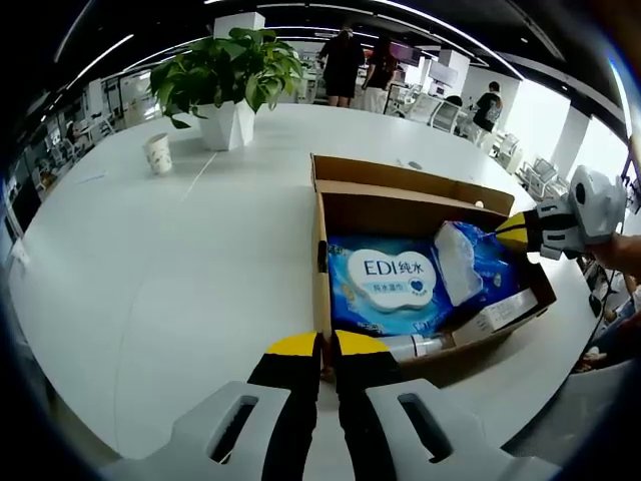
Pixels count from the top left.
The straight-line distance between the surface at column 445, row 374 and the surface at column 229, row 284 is 25.9 cm.
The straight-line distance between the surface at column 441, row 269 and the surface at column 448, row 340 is 8.5 cm.
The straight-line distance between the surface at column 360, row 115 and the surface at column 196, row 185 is 74.9 cm.
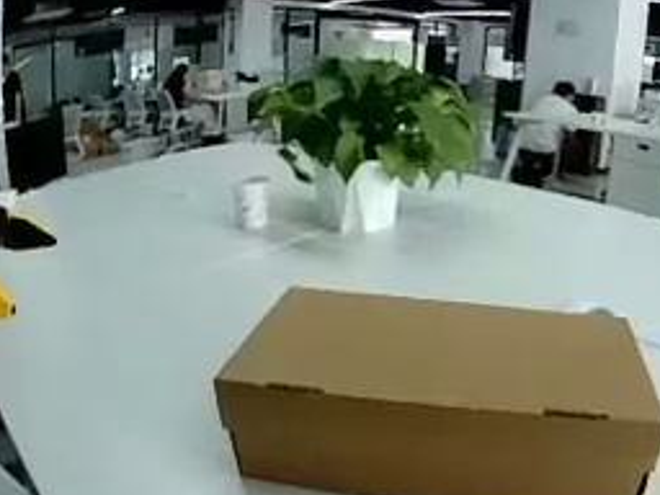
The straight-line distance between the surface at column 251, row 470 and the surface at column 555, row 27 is 593.1 cm.
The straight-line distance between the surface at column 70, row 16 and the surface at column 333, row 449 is 717.6 cm.
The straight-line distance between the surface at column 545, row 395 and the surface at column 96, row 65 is 712.6 cm.
